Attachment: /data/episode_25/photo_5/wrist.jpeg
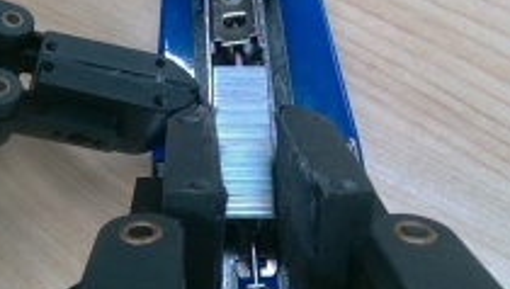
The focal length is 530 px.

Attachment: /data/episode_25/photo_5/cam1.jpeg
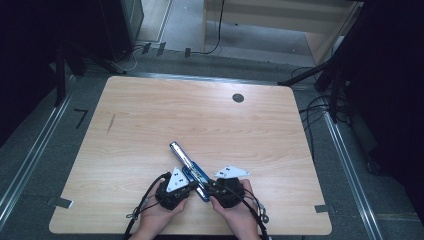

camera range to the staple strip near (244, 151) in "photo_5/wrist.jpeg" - 9.9 centimeters
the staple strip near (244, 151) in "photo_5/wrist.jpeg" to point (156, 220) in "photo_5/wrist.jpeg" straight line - 3.1 centimeters
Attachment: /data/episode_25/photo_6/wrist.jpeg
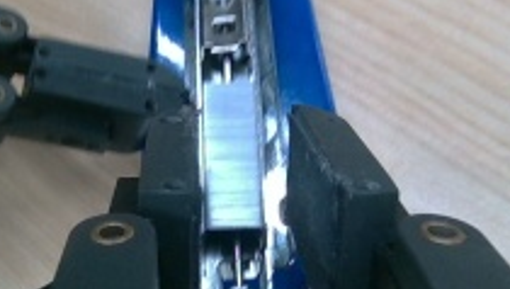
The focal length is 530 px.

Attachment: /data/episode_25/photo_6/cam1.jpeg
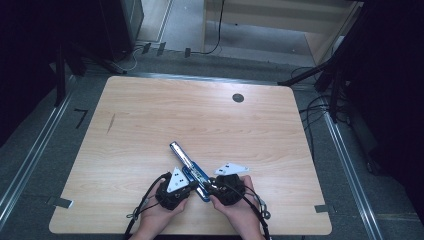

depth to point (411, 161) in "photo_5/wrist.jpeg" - 14.9 centimeters
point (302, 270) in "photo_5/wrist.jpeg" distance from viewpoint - 8.2 centimeters
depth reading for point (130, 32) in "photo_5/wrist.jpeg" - 17.6 centimeters
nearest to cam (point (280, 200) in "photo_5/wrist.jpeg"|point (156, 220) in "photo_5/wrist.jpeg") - point (156, 220) in "photo_5/wrist.jpeg"
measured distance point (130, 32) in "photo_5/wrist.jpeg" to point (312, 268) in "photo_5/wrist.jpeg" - 12.4 centimeters
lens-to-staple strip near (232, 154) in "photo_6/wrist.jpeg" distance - 11.5 centimeters
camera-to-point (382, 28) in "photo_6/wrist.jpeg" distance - 17.0 centimeters
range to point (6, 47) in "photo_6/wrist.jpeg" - 11.6 centimeters
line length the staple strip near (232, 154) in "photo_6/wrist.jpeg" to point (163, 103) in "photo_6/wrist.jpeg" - 2.1 centimeters
